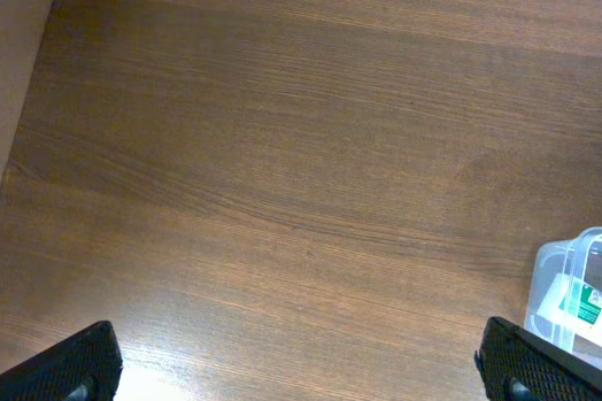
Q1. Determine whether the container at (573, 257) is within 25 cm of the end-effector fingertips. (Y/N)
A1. N.

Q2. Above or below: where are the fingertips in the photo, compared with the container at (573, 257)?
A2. Below.

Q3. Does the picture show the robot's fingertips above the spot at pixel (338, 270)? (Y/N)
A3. N.

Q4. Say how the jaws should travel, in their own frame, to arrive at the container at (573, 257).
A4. Right 24.5 cm, down 11.6 cm and forward 21.1 cm.

